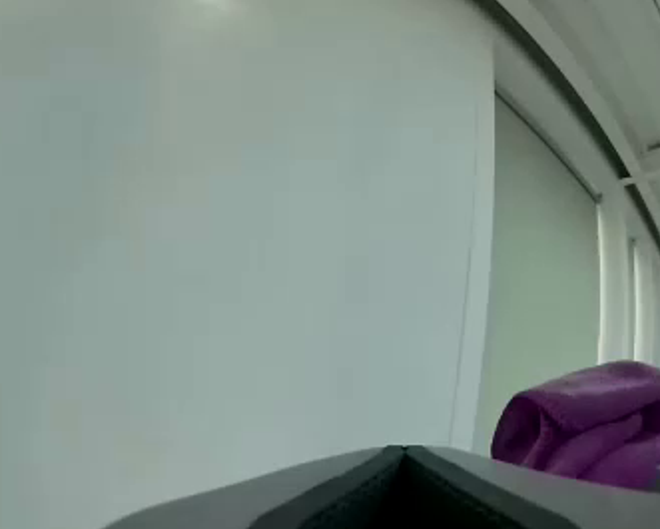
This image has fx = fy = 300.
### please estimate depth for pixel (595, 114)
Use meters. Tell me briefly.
From where the picture was taken, pixel (595, 114) is about 1.385 m away.

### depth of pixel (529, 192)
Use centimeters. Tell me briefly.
Seen from the camera, pixel (529, 192) lies at a depth of 137.0 cm.

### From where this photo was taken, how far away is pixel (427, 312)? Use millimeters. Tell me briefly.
In camera coordinates, pixel (427, 312) has a depth of 697 mm.

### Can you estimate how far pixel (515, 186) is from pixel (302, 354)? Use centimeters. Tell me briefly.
Taking depth into account, pixel (302, 354) and pixel (515, 186) are 135.7 cm apart.

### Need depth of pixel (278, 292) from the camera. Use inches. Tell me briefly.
Relative to the camera, pixel (278, 292) sits at a depth of 22.2 in.

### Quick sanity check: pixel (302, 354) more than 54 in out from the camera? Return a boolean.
false

